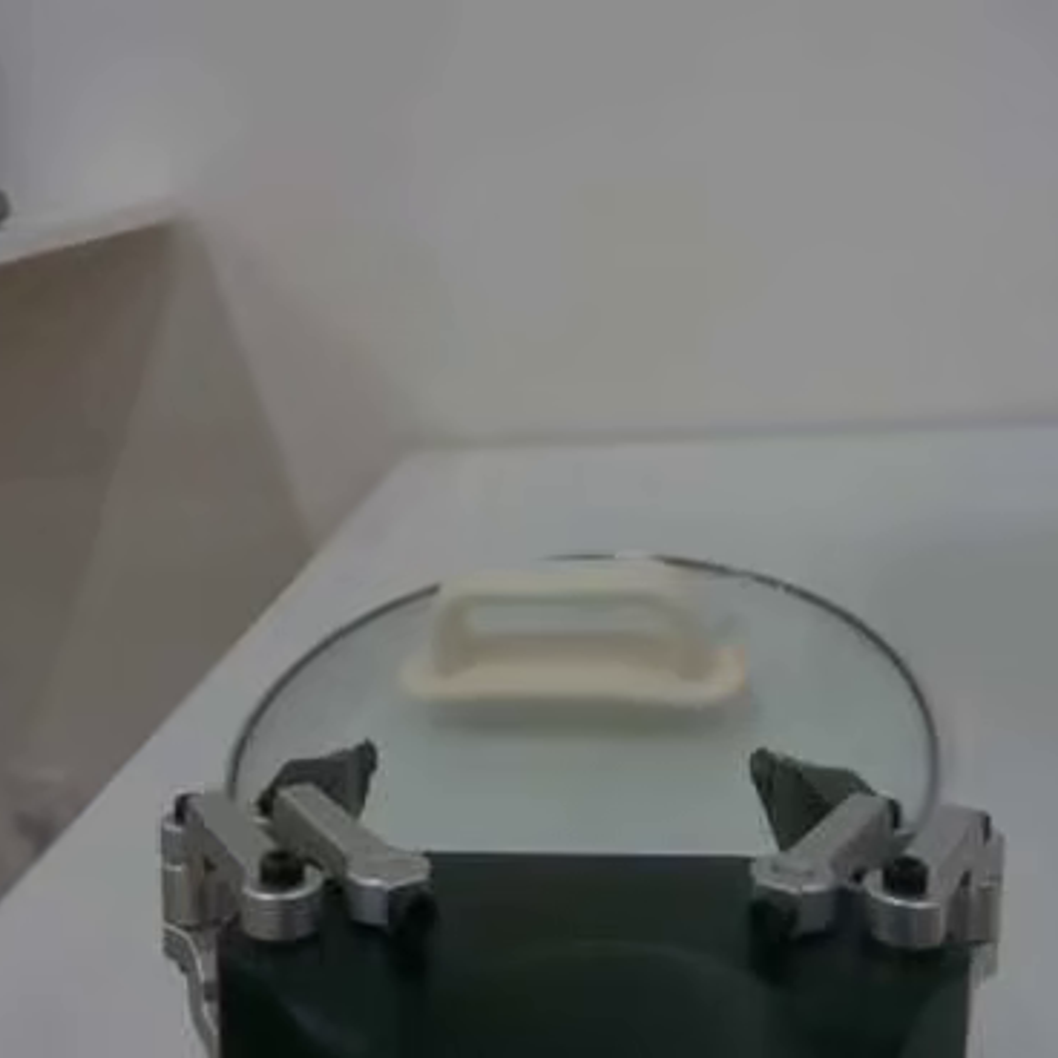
<question>the white handle at pixel (662,665), width</question>
<answer>5.1 cm</answer>
<question>Length of the white handle at pixel (662,665) (longest side)?</question>
<answer>10.9 cm</answer>
<question>How far does the lid at pixel (567,691) sit from the white handle at pixel (662,665)?</question>
<answer>3.8 cm</answer>
